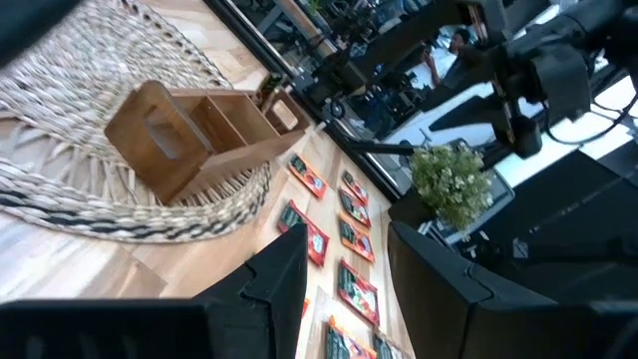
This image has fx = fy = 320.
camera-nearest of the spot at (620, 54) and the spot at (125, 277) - The spot at (125, 277)
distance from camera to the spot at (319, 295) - 0.345 m
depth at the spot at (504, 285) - 0.064 m
